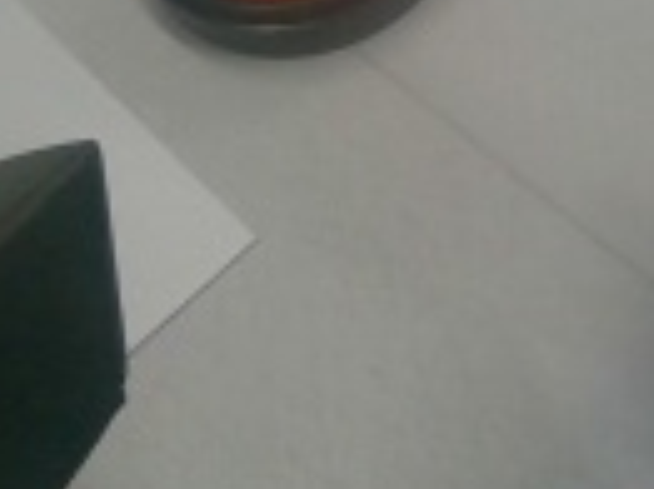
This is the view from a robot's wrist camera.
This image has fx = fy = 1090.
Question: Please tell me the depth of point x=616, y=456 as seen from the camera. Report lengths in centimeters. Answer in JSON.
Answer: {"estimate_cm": 17.9}

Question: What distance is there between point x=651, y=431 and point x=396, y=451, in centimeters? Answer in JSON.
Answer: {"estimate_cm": 4.3}

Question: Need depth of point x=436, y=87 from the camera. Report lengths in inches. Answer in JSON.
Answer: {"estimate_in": 8.5}

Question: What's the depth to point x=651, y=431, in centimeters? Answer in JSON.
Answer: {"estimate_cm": 17.9}

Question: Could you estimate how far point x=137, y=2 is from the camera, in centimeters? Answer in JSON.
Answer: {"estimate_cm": 24.2}

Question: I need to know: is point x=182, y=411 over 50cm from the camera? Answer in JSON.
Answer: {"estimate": false}

